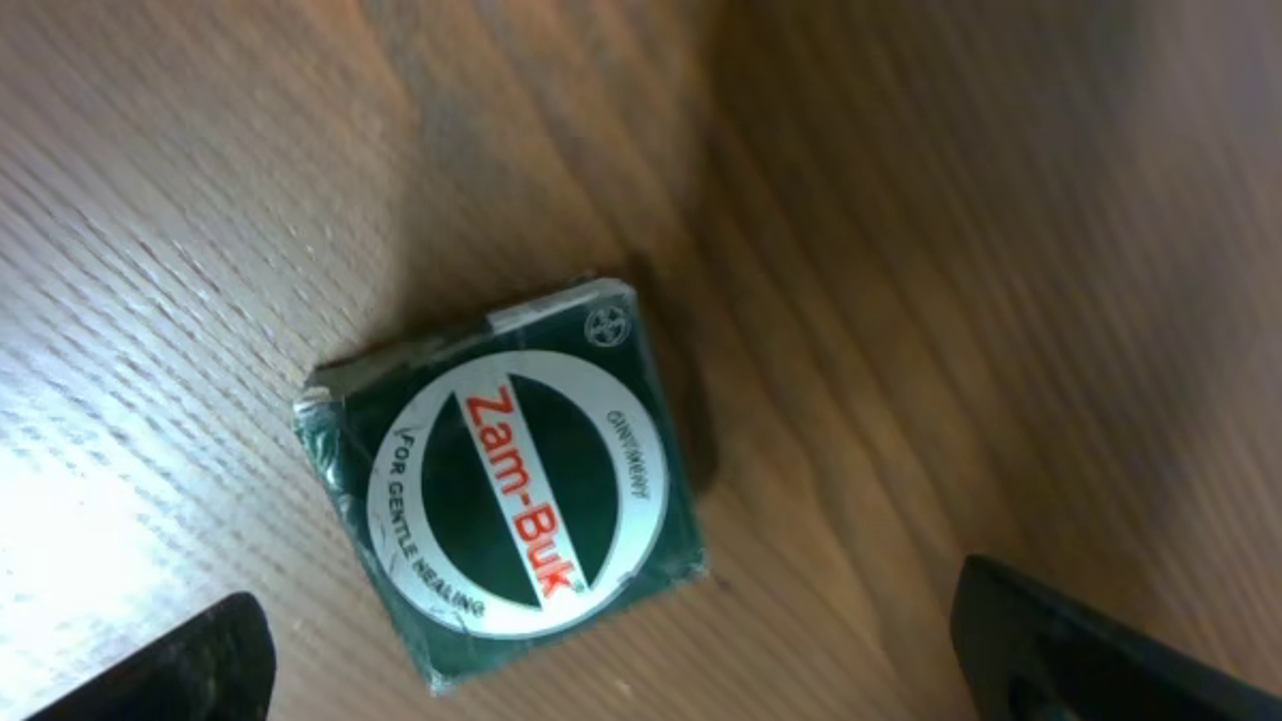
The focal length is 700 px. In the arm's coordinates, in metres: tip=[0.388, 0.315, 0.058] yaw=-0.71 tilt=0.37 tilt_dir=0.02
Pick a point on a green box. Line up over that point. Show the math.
Green box: pixel (491, 441)
Going straight down, the gripper lands at: (541, 542)
Offset right in the picture ≈ -0.008 m
Offset up in the picture ≈ 0.020 m
Picture right, in the arm's axes = (cos(yaw), sin(yaw)) = (cos(-0.71), sin(-0.71)) = (0.758, -0.652)
Picture up, in the arm's axes = (-sin(yaw), cos(yaw)) = (0.652, 0.758)
Move = offset right * picture right + offset up * picture up = -0.008 * (0.758, -0.652) + 0.020 * (0.652, 0.758) = (0.007, 0.020) m
New position = tip + move = (0.388, 0.315) + (0.007, 0.020) = (0.395, 0.335) m
Distance to move = sqrt(0.007^2 + 0.020^2) = 0.021 m
Lined up already (within 0.02 m)? 0.021 >= 0.02, so no
